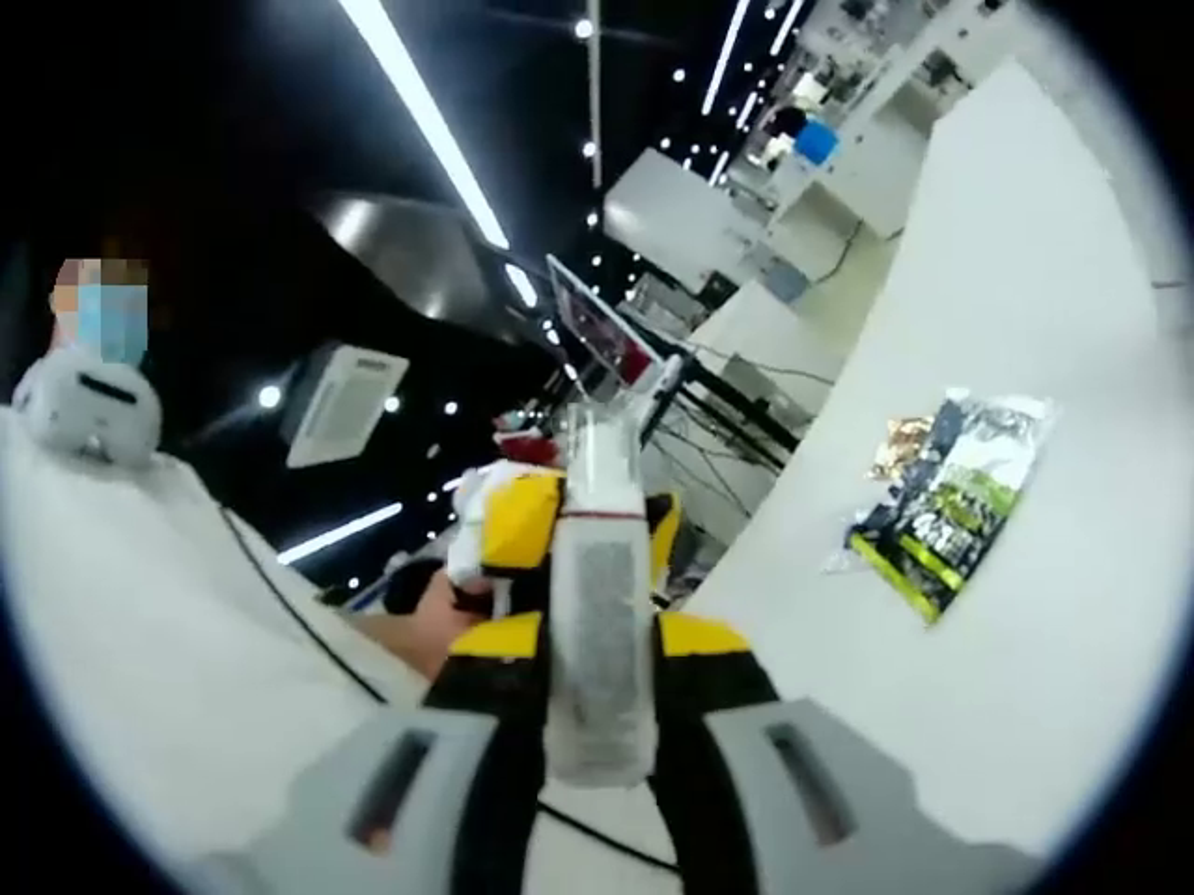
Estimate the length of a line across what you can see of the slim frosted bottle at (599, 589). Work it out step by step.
Actual span ≈ 2.8 cm
Edges: (549, 589), (650, 589)
Span in the image = 650 − 549 = 101 px
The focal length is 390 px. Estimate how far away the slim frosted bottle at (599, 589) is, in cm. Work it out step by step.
Distance = focal length × actual span ÷ span in the image = 390 × 2.8 ÷ 101 = 10.8 cm
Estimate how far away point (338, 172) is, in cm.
139.2
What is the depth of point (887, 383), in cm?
32.9
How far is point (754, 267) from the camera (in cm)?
390.4
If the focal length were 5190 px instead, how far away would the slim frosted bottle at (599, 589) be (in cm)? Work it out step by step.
Distance = focal length × actual span ÷ span in the image = 5190 × 2.8 ÷ 101 = 143.9 cm
